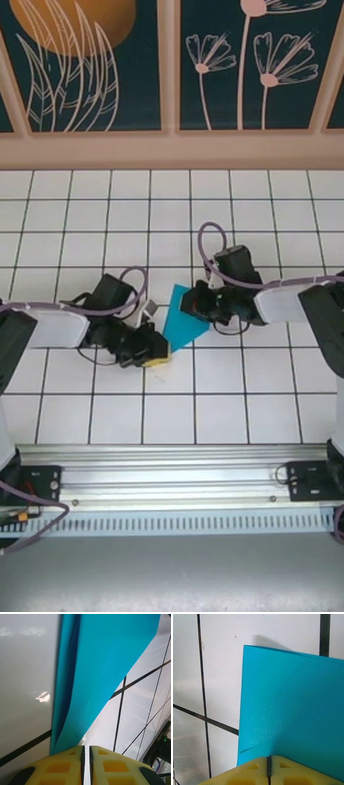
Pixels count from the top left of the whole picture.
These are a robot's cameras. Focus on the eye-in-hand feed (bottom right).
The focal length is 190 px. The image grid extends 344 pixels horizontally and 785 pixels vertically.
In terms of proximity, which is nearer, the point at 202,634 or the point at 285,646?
the point at 285,646

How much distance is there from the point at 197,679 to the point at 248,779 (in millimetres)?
103

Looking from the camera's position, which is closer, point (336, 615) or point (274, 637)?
point (336, 615)

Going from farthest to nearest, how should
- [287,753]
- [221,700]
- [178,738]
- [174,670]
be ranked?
[178,738], [174,670], [221,700], [287,753]

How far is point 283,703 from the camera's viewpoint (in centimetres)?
8.2

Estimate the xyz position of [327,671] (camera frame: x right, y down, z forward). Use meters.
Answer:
(0.024, -0.010, 0.064)

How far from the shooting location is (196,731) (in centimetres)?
16.6

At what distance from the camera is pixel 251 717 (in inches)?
3.92

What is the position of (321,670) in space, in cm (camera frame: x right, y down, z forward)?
(2.3, -1.0, 6.6)

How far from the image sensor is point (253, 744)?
0.101 metres

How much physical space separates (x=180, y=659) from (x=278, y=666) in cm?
12.1

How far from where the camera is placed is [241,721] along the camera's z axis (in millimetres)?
108

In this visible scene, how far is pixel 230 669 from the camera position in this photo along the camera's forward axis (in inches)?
4.49

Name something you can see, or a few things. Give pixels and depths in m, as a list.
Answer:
- teal sheet (326, 724): 0.067 m

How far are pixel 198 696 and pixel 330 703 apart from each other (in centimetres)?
11.4

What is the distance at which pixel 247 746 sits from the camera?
0.347ft

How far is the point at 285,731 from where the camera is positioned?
0.272 ft
